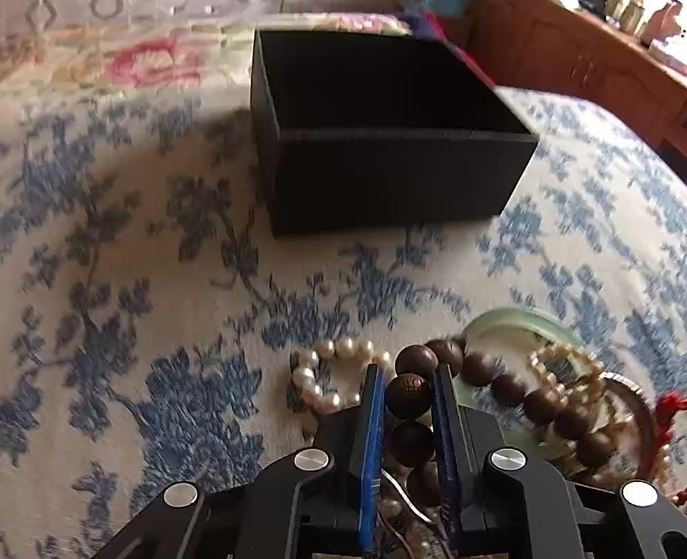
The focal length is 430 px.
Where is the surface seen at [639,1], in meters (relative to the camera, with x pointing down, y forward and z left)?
(-1.131, 1.125, -1.133)

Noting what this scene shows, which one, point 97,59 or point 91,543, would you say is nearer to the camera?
point 91,543

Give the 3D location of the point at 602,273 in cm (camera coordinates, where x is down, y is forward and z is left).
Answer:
(-0.3, 21.6, -15.0)

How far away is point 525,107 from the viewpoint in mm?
337

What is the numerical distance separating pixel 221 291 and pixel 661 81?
138.8 centimetres

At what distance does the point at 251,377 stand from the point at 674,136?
1368mm

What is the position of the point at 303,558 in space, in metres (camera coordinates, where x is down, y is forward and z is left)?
(0.047, 0.061, 0.008)

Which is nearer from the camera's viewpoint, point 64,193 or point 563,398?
point 563,398

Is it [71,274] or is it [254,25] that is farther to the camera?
[254,25]

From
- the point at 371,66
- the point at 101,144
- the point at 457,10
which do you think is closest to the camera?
the point at 101,144

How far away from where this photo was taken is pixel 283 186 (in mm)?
170

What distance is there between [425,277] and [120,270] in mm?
142

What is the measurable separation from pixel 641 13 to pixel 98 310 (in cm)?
185.2

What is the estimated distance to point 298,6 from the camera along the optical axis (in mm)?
1761

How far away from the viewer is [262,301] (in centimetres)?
17.6

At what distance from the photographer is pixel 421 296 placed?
0.620 ft

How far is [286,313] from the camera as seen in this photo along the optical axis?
0.174m

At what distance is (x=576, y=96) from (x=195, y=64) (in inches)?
49.41

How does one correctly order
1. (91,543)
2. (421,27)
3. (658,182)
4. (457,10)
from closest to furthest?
(91,543), (658,182), (421,27), (457,10)

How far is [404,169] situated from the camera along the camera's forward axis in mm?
180

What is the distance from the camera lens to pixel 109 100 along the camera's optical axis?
257mm

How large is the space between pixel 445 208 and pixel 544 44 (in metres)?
1.566

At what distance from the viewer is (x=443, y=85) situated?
0.256m
